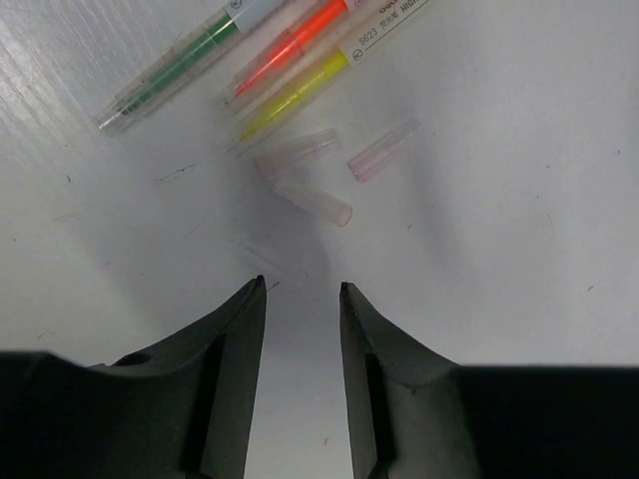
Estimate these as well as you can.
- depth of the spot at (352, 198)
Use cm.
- 16.7 centimetres.
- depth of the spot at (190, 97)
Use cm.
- 13.1 centimetres.
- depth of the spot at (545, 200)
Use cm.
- 20.0 centimetres.
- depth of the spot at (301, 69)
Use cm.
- 13.5 centimetres.
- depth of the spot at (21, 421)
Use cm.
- 3.3 centimetres.
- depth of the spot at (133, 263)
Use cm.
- 15.3 centimetres.
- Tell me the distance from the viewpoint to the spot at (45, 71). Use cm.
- 11.6 centimetres.
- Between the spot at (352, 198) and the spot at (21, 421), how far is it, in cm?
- 14.4 centimetres.
